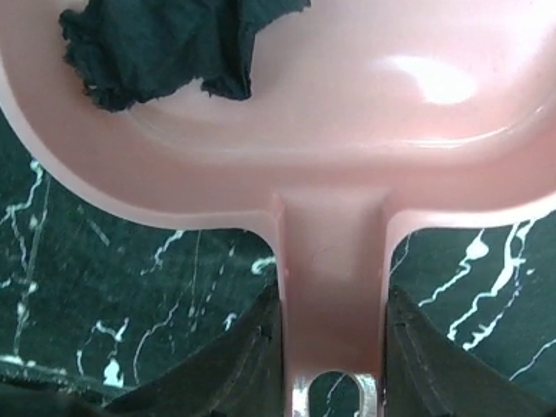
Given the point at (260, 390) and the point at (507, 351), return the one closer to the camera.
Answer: The point at (260, 390)
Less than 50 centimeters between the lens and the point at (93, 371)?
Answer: Yes
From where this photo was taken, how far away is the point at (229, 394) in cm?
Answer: 7.8 centimeters
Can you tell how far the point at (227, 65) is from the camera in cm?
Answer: 12.9 centimeters
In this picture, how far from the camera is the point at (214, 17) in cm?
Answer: 12.3 centimeters
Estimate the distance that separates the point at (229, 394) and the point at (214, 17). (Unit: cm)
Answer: 8.0 centimeters
